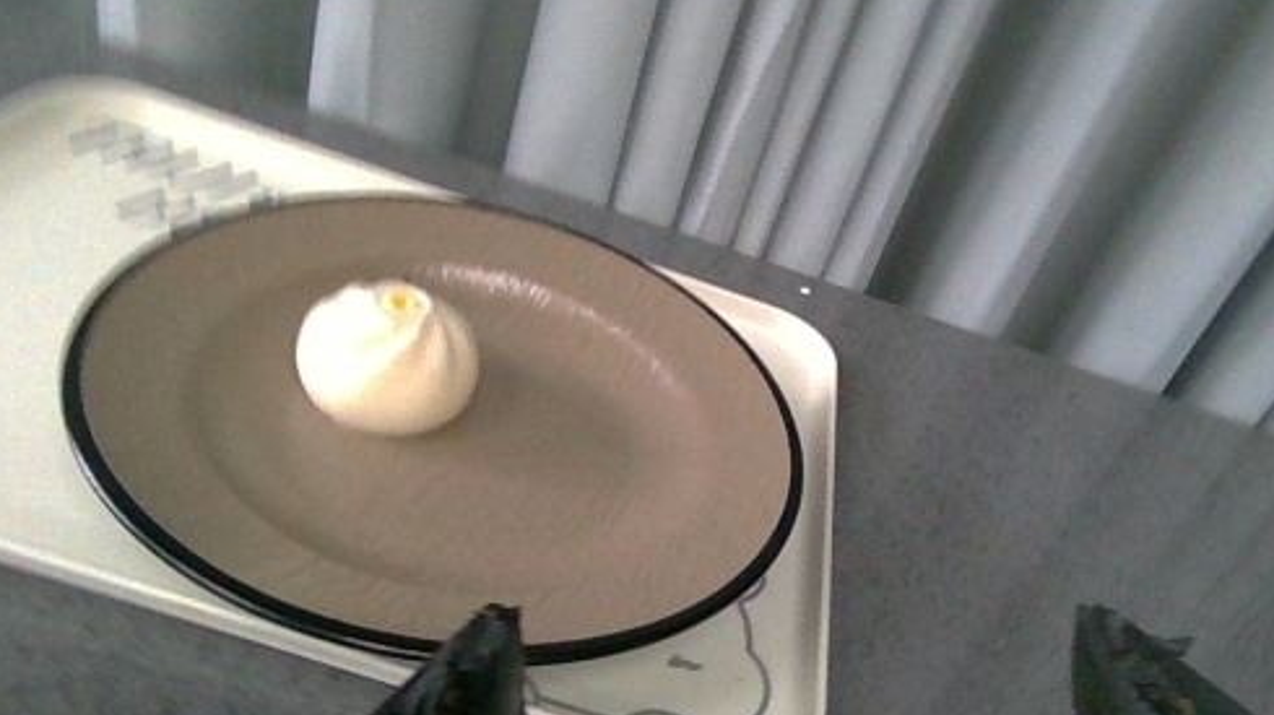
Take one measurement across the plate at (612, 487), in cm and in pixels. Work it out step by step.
Actual size ≈ 22.7 cm
Opposite edges: (64, 379), (801, 477)
Size in pixels = √((801 − 64)² + (477 − 379)²) = 743 px
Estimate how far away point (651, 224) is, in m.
0.568
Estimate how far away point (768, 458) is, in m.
0.365
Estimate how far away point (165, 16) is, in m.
0.516
